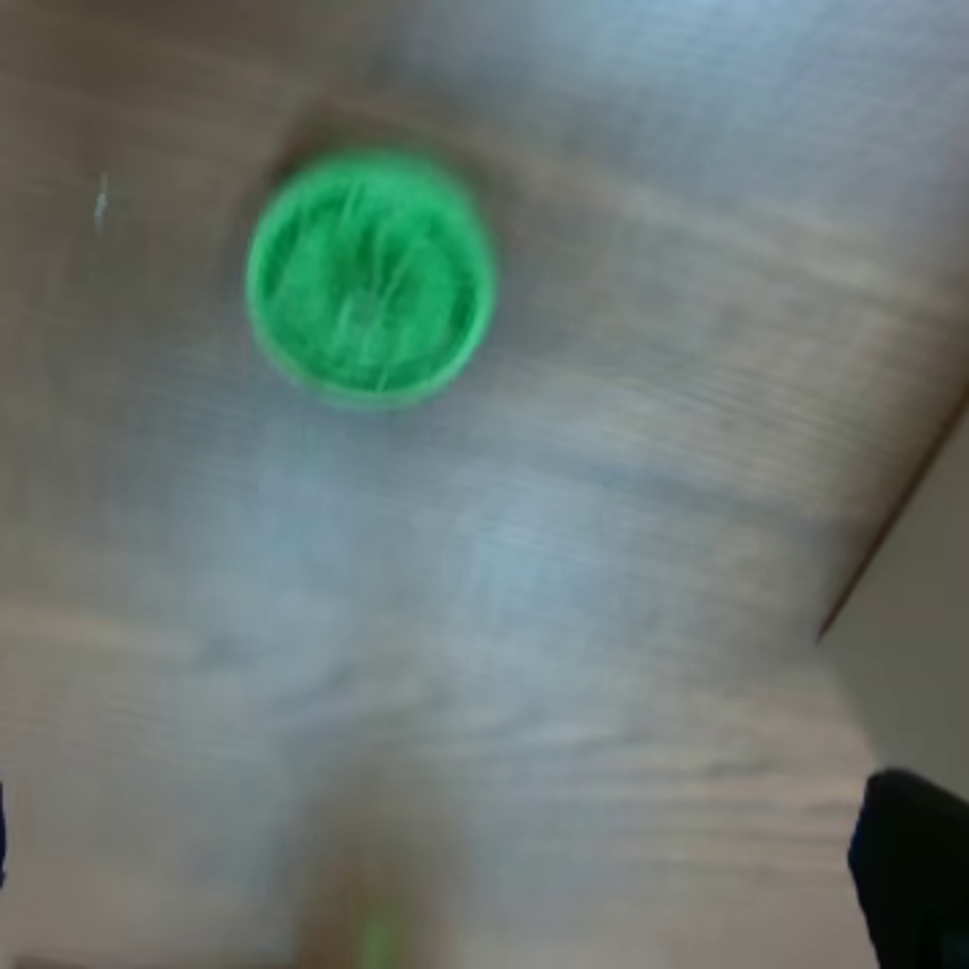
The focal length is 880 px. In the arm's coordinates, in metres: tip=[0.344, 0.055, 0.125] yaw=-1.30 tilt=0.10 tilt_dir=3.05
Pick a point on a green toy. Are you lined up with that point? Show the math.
Green toy: at (372, 267)
Spot straight below the gripper: (448, 381)
Offset right in the picture ~ -0.016 m
Offset up in the picture ~ 0.024 m
Picture right, in the arm's axes = (cos(yaw), sin(yaw)) = (cos(-1.30), sin(-1.30)) = (0.267, -0.964)
Picture up, in the arm's axes = (-sin(yaw), cos(yaw)) = (0.964, 0.267)
Move = offset right * picture right + offset up * picture up = -0.016 * (0.267, -0.964) + 0.024 * (0.964, 0.267) = (0.019, 0.022) m
Target = tip + move = (0.344, 0.055) + (0.019, 0.022) = (0.363, 0.077) m
Length of the move = sqrt(0.019**2 + 0.022**2) = 0.029 m
Lined up (within 0.02 m)? 0.029 >= 0.02, so no
